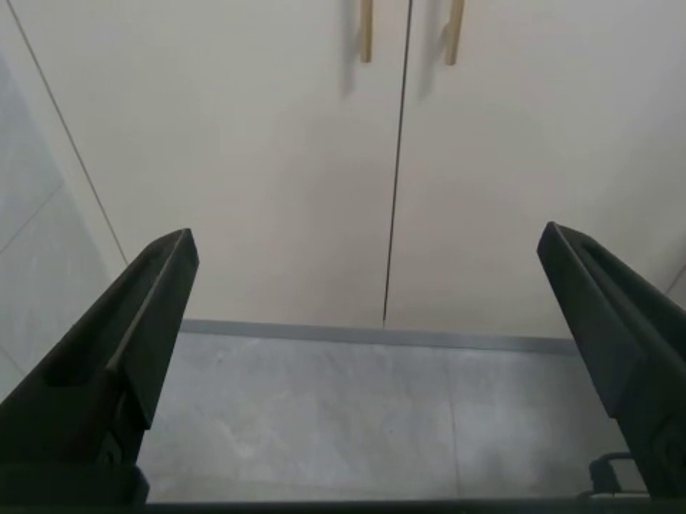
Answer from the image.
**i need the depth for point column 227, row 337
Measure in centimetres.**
About 86.2 centimetres from the camera.

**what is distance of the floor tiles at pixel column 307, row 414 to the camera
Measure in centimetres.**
Roughly 75.7 centimetres from the viewpoint.

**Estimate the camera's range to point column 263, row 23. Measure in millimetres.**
Approximately 440 millimetres.

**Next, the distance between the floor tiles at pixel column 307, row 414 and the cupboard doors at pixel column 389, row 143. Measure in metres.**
That's roughly 0.470 metres.

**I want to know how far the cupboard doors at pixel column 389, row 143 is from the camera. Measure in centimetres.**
Depth: 52.0 centimetres.

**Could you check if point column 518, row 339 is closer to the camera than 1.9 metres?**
yes

